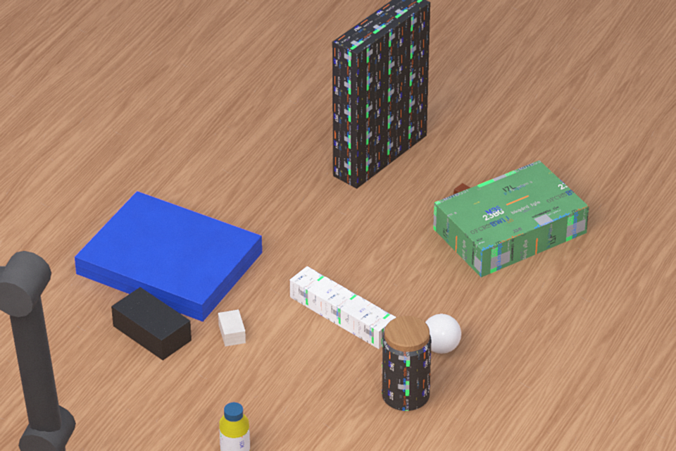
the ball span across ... 0.05 metres
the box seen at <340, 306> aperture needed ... 0.06 metres
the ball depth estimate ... 3.80 metres
